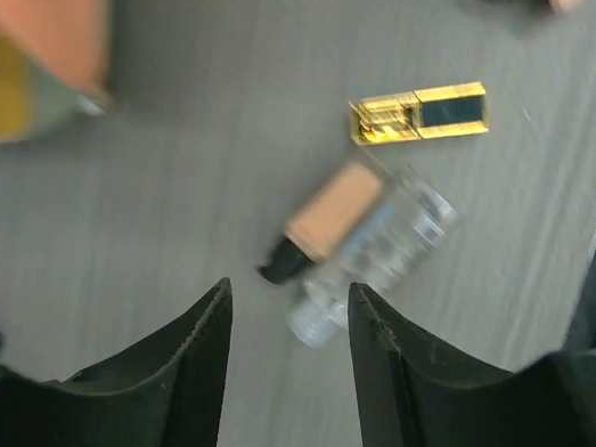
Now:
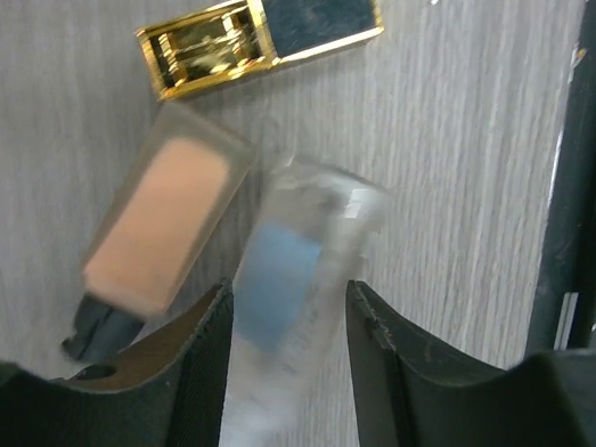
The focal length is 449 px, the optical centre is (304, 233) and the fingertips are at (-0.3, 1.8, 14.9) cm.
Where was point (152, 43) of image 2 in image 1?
[357, 113]
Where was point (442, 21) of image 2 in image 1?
[531, 129]
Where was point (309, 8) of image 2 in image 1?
[446, 109]
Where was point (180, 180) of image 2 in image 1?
[353, 185]
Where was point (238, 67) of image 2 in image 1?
[400, 135]
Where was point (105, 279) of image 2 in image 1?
[296, 230]
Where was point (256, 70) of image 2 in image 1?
[410, 139]
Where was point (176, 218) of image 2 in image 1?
[344, 205]
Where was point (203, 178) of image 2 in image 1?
[366, 187]
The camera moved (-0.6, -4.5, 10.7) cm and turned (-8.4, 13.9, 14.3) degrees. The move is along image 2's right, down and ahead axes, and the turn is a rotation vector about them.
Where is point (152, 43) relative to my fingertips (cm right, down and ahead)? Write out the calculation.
Match in image 1: (357, 113)
Lens distortion: small
With the camera's turn undone = (357, 113) rotated by (8.4, -13.9, -14.3) degrees = (206, 42)
Shift in x = 206 - 152 = 54 px
Pixels from centre = 206 - 304 = -98 px
Depth = (focal length * move right - pixels from centre * move ahead) / shift = (449 * (-0.6) - (-98) * 10.7) / 54 = (-269.4 - (-1048.6)) / 54 = 779.2 / 54 = 14.4 cm
Right of the camera = (x - centre x) * depth / focal length = (152 - 304) * 14.4 / 449 = -4.9 cm
Down from the camera = (y - centre y) * depth / focal length = (43 - 233) * 14.4 / 449 = -6.1 cm
Offset = (right, down, depth) - fingertips = (-4.9, -6.1, 14.4) - (-0.3, 1.8, 14.9) = (-4.6, -7.9, -0.5) cm
Between the fingers? no
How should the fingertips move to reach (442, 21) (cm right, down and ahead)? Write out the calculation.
Match in image 1: (531, 129)
Lens distortion: small
With the camera's turn undone = (531, 129) rotated by (8.4, -13.9, -14.3) degrees = (377, 29)
Shift in x = 377 - 442 = -65 px
Pixels from centre = 377 - 304 = 73 px
Depth = (focal length * move right - pixels from centre * move ahead) / shift = (449 * (-0.6) - 73 * 10.7) / (-65) = (-269.4 - 781.1) / (-65) = -1050.5 / (-65) = 16.2 cm
Right of the camera: about 5.1 cm
Down from the camera: about -7.8 cm
Offset = (right, down, depth) - fingertips = (5.1, -7.8, 16.2) - (-0.3, 1.8, 14.9) = (5.4, -9.6, 1.3) cm
Between the fingers? no
